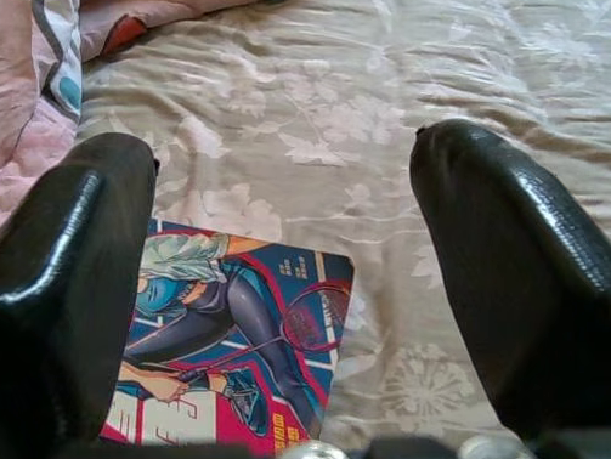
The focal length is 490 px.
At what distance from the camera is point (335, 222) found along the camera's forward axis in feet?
1.246

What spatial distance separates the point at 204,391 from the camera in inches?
11.10

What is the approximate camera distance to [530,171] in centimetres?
7.1

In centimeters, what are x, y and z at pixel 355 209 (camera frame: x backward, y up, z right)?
(-39.1, 1.6, 3.9)

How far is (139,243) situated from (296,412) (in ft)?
0.721

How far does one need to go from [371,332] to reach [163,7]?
1.311 ft

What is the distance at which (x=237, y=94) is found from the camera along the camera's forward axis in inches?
18.38

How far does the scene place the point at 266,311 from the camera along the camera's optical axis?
0.312 m

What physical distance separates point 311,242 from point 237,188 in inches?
3.07

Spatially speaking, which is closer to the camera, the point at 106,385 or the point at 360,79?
the point at 106,385

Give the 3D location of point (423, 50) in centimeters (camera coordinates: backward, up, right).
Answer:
(-53.8, 19.6, 12.8)

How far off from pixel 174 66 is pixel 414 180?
1.435ft

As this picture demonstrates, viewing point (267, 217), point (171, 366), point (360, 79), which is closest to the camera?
point (171, 366)

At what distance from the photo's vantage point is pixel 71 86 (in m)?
0.411

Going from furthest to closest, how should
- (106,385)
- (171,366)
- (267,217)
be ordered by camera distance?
(267,217), (171,366), (106,385)

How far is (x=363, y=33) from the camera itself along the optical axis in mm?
550

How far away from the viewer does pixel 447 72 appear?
517 mm

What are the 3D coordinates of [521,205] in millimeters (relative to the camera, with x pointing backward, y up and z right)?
(-66, 3, 29)

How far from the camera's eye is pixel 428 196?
0.309 ft

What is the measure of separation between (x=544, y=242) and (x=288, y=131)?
39.1 cm

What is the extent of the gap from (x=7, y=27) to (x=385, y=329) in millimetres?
399

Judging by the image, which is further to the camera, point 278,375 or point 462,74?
point 462,74

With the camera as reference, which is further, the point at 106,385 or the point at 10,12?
the point at 10,12
